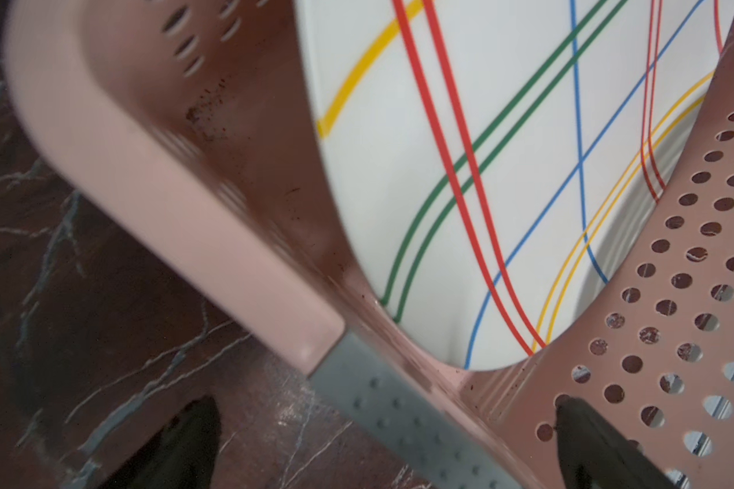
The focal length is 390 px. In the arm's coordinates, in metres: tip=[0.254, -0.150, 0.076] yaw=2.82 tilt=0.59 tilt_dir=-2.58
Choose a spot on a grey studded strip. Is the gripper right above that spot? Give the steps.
Grey studded strip: at (431, 438)
Going straight down, the gripper lands at: (385, 414)
Gap right in the picture ≈ 0.001 m
Gap up in the picture ≈ 0.007 m (measured in the arm's xy plane; from this camera angle, the point appears below the landing spot)
Picture right, in the arm's axes = (cos(yaw), sin(yaw)) = (cos(2.82), sin(2.82)) = (-0.949, 0.316)
Picture up, in the arm's axes = (-sin(yaw), cos(yaw)) = (-0.316, -0.949)
Move = gap right · picture right + gap up · picture up = 0.001 · (-0.949, 0.316) + 0.007 · (-0.316, -0.949) = (-0.003, -0.006) m
Target = tip + move = (0.254, -0.150) + (-0.003, -0.006) = (0.251, -0.156) m
Distance to move = √((-0.003)² + (-0.006)²) = 0.007 m
Lined up (within 0.02 m)? 0.007 < 0.02, so yes
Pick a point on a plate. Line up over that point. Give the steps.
Plate: at (492, 89)
Going straight down, the gripper lands at: (385, 414)
Gap right in the picture ≈ 0.028 m
Gap up in the picture ≈ 0.076 m
Picture right, in the arm's axes = (cos(yaw), sin(yaw)) = (cos(2.82), sin(2.82)) = (-0.949, 0.316)
Picture up, in the arm's axes = (-sin(yaw), cos(yaw)) = (-0.316, -0.949)
Move = gap right · picture right + gap up · picture up = 0.028 · (-0.949, 0.316) + 0.076 · (-0.316, -0.949) = (-0.051, -0.063) m
Target = tip + move = (0.254, -0.150) + (-0.051, -0.063) = (0.203, -0.213) m
Distance to move = √((-0.051)² + (-0.063)²) = 0.081 m
Lined up before the move (within 0.02 m)? 0.081 ≥ 0.02, so no
